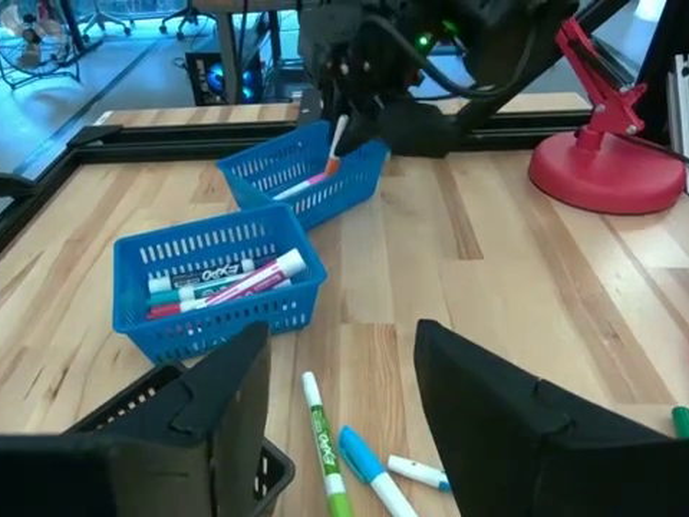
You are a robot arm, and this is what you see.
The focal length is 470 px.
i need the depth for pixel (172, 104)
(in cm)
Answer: Close to 316.7 cm.
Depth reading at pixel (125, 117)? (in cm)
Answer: Looks like 71.4 cm.
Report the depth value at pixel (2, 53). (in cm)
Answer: Depth: 365.1 cm.
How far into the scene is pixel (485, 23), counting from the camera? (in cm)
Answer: Maybe 30.2 cm.
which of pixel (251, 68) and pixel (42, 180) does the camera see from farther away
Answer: Pixel (251, 68) is the more distant one.
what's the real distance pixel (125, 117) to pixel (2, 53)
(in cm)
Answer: My estimate is 415.7 cm.
